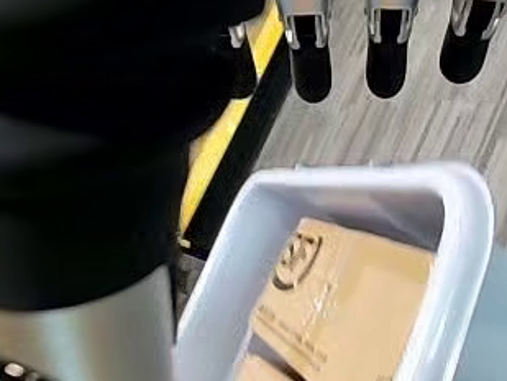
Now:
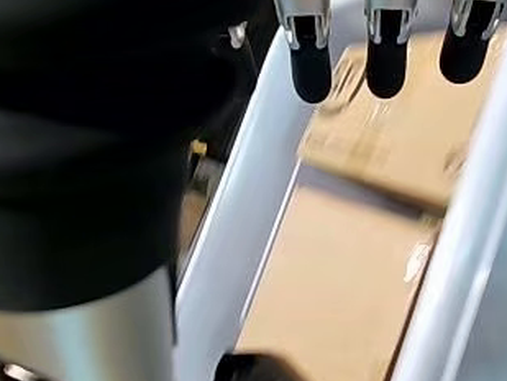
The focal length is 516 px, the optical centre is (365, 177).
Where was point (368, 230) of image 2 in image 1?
out of view
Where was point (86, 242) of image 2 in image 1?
on the gripper
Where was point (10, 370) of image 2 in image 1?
on the gripper
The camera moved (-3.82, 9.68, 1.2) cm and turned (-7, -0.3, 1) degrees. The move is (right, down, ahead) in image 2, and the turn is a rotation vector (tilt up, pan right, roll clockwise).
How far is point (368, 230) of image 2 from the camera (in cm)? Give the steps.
Same point in image 1: out of view, so can't triangulate
Estimated depth ≈ 40.3 cm
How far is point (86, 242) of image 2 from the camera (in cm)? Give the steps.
Same point in image 1: it moves with the camera, so can't triangulate
Estimated depth ≈ 6.2 cm
